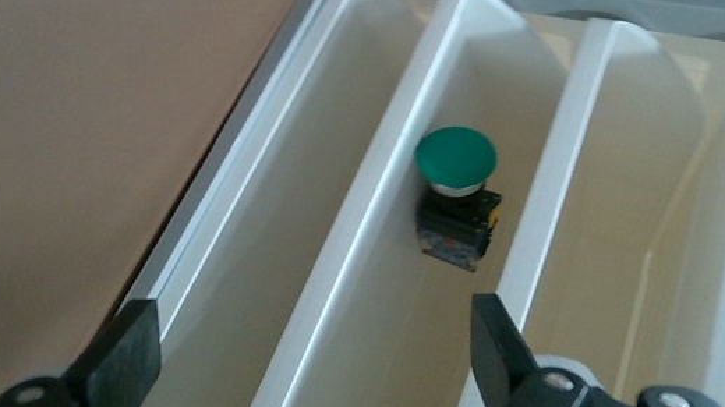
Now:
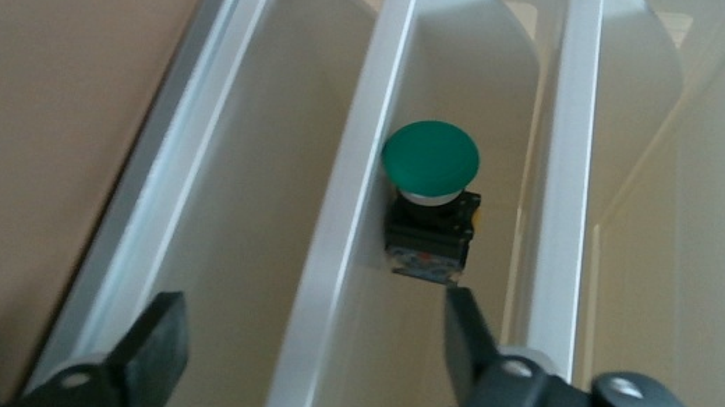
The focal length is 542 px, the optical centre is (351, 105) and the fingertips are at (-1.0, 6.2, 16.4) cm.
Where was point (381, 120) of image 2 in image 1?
[408, 125]
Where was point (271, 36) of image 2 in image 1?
[341, 45]
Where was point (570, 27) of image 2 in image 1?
[579, 61]
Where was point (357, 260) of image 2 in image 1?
[382, 240]
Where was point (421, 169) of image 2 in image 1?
[446, 165]
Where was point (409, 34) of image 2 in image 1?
[449, 54]
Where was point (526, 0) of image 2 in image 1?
[557, 33]
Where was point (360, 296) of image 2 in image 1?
[389, 271]
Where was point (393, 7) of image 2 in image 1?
[433, 33]
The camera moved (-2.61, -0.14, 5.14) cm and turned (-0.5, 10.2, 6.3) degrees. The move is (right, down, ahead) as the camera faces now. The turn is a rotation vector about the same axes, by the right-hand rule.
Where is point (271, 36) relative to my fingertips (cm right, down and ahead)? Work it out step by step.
In image 1: (341, 45)
Lens distortion: small
Without the rotation = (341, 45) rotated by (0.5, -10.2, -6.3) degrees = (236, 46)
Disparity in x = 236 - 271 = -35 px
Pixels from centre = 236 - 351 = -115 px
Depth = (focal length * move right - pixels from centre * move ahead) / disparity = (542 * (-2.61) - (-115) * 5.14) / (-35) = (-1414.62 - (-591.1)) / (-35) = -823.52 / (-35) = 23.5 cm
Right of the camera = (x - centre x) * depth / focal length = (271 - 351) * 23.5 / 542 = -3.5 cm
Down from the camera = (y - centre y) * depth / focal length = (36 - 105) * 23.5 / 542 = -3.0 cm
Offset = (right, down, depth) - fingertips = (-3.5, -3.0, 23.5) - (-1.0, 6.2, 16.4) = (-2.5, -9.2, 7.1) cm
Between the fingers? no
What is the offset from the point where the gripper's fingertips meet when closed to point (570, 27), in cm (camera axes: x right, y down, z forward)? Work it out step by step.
In image 1: (579, 61)
Lens distortion: small
Without the rotation = (579, 61) rotated by (0.5, -10.2, -6.3) degrees = (467, 40)
Disparity in x = 467 - 570 = -103 px
Pixels from centre = 467 - 351 = 116 px
Depth = (focal length * move right - pixels from centre * move ahead) / disparity = (542 * (-2.61) - 116 * 5.14) / (-103) = (-1414.62 - 596.24) / (-103) = -2010.86 / (-103) = 19.5 cm
Right of the camera = (x - centre x) * depth / focal length = (570 - 351) * 19.5 / 542 = 7.9 cm
Down from the camera = (y - centre y) * depth / focal length = (27 - 105) * 19.5 / 542 = -2.8 cm
Offset = (right, down, depth) - fingertips = (7.9, -2.8, 19.5) - (-1.0, 6.2, 16.4) = (8.9, -9.0, 3.1) cm
Between the fingers? no
